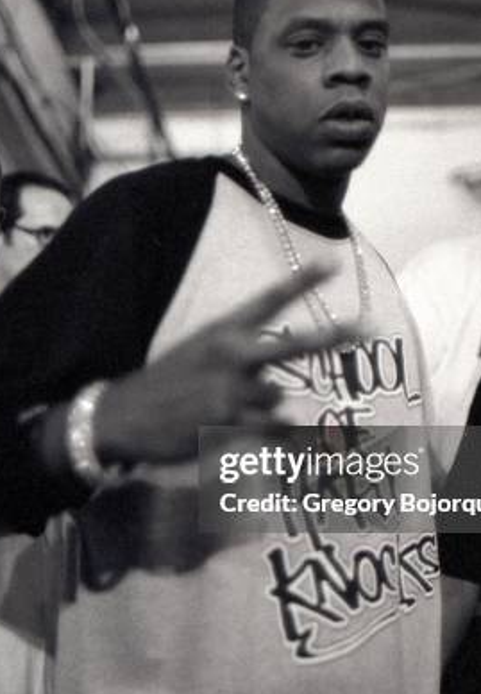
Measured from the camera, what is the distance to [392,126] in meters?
1.31

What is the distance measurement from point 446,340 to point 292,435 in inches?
20.5

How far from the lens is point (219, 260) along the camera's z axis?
678 mm

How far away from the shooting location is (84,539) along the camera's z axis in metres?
0.66

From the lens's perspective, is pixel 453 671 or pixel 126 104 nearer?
pixel 453 671

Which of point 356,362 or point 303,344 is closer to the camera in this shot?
point 303,344

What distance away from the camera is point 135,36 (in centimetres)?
163

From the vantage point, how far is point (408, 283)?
1098 mm

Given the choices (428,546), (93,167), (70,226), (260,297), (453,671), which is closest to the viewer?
(260,297)

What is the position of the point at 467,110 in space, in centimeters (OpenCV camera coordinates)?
(39, -41, 158)

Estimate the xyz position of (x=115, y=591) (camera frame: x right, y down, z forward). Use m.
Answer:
(-0.08, 0.17, 0.65)

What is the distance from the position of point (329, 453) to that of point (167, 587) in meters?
0.15

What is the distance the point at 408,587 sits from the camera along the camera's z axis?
73 centimetres

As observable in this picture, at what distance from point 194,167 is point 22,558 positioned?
0.38 m

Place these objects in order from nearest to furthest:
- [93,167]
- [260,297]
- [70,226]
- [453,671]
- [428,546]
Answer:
1. [260,297]
2. [70,226]
3. [428,546]
4. [453,671]
5. [93,167]

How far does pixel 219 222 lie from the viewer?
2.25 ft

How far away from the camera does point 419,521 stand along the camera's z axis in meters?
0.76

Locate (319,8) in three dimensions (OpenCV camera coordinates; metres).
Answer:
(0.06, -0.26, 0.70)

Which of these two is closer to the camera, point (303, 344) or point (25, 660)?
point (303, 344)

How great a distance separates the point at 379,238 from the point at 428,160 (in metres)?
0.29

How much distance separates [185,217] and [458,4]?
0.93 m

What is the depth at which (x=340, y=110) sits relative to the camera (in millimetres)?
695

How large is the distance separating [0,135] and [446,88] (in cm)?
76
